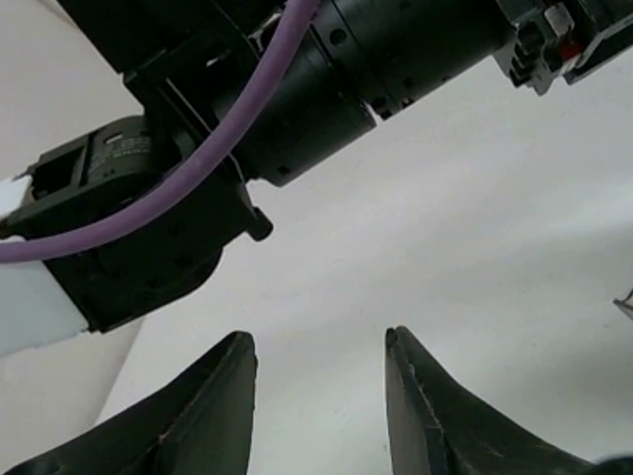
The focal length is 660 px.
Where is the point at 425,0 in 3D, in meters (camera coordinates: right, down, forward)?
(0.037, -0.079, 0.222)

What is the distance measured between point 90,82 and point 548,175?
69.0 centimetres

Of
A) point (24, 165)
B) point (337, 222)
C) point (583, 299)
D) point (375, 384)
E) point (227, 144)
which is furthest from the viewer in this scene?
point (24, 165)

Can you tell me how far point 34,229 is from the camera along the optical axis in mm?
234

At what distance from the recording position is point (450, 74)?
0.240 metres

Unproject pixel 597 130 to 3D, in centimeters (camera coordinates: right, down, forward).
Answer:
(19.2, -7.3, 44.3)

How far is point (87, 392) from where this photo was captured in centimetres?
85.1

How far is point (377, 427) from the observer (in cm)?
44.2

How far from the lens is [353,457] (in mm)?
444

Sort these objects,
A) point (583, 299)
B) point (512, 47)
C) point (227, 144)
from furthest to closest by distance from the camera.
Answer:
1. point (583, 299)
2. point (512, 47)
3. point (227, 144)

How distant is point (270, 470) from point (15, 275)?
0.319 m

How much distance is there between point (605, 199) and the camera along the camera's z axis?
0.403 m

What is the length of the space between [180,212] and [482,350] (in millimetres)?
245

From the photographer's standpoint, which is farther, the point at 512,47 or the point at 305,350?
the point at 305,350

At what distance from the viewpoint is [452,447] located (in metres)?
0.079

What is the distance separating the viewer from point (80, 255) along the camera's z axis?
0.789 ft

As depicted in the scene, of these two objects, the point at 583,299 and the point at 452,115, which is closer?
the point at 583,299

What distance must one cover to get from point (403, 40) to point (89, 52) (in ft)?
2.648

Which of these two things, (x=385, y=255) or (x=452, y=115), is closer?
(x=385, y=255)

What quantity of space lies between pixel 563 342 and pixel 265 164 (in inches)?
8.53

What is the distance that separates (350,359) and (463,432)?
428 mm

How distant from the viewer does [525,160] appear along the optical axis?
481mm

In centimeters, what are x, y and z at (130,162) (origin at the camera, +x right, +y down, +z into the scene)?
(-6.5, -2.6, 23.5)
